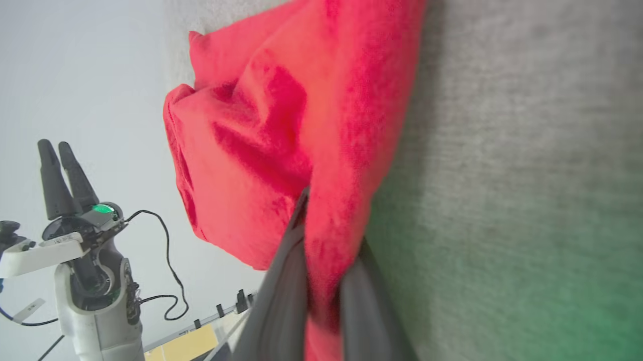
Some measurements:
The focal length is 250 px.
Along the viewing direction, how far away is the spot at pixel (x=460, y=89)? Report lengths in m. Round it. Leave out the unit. 0.06
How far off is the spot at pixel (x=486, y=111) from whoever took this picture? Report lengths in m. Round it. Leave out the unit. 0.06
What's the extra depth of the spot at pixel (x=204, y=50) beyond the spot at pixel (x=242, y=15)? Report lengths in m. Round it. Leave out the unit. 0.04
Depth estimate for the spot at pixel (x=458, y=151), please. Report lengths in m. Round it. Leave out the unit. 0.07
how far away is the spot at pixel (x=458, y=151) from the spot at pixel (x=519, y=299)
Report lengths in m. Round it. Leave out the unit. 0.05
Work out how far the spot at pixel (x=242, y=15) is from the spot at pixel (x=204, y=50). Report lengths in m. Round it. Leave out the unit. 0.05
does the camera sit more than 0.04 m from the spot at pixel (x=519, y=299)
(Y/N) Y.
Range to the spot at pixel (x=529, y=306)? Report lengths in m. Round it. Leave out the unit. 0.07
